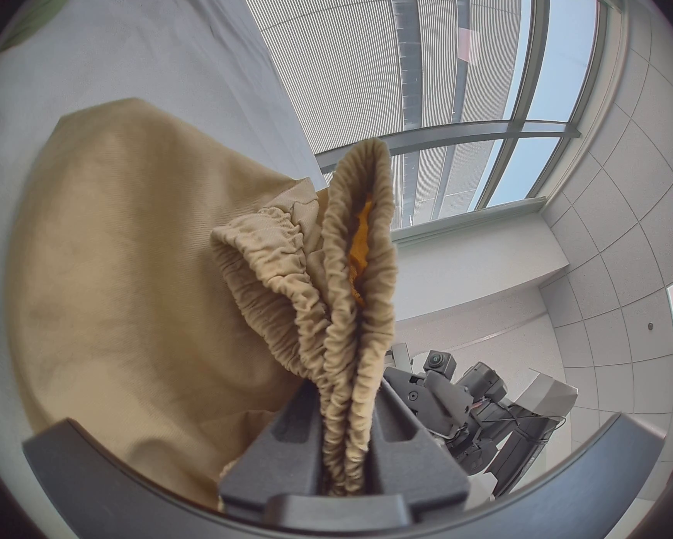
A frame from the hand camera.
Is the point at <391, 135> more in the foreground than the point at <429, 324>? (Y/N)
Y.
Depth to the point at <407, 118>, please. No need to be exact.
1.1 m.
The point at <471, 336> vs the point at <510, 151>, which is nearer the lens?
The point at <510, 151>.
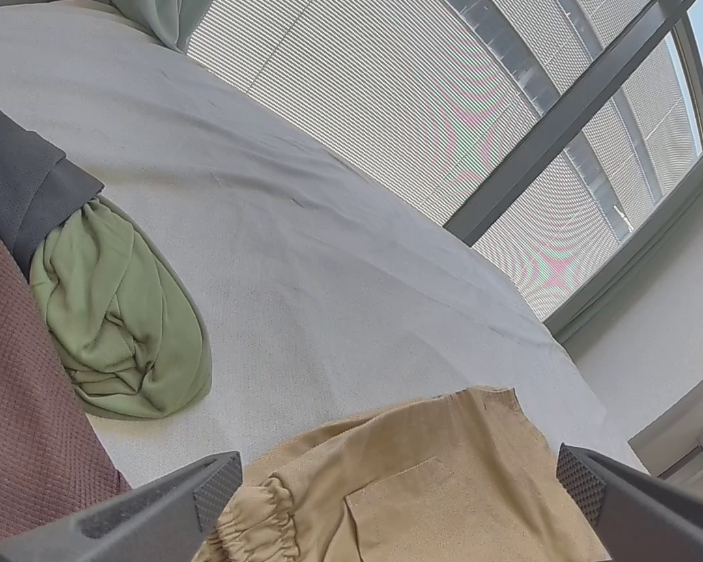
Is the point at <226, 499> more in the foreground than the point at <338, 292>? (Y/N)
Y.
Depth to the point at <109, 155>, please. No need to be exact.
0.3 m.
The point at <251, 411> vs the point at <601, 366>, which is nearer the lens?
The point at <251, 411>.
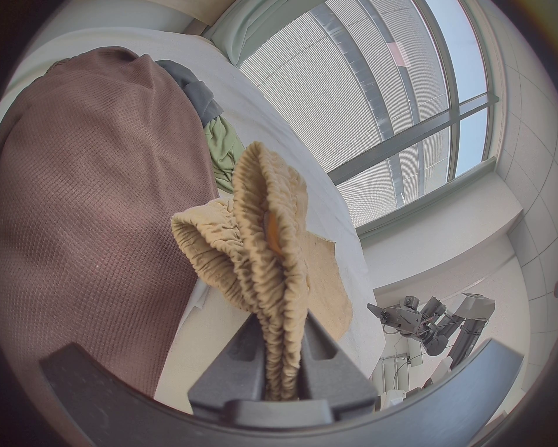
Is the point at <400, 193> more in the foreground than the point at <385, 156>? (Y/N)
N.
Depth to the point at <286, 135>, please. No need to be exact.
0.7 m.
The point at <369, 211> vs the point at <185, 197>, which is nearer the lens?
The point at <185, 197>.
